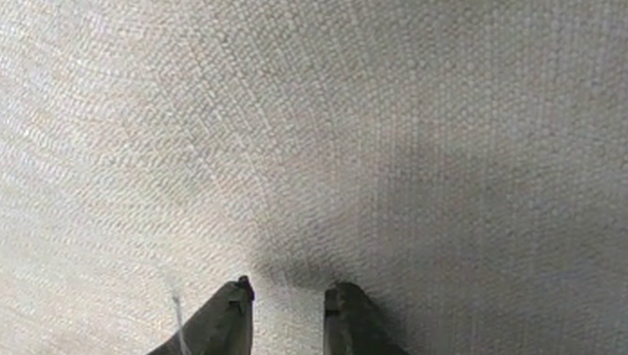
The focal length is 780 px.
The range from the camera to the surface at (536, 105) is ten centimetres.
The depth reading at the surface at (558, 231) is eleven centimetres.
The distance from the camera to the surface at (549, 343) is thirteen centimetres.
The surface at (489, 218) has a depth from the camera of twelve centimetres.
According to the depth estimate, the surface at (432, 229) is thirteen centimetres from the camera.
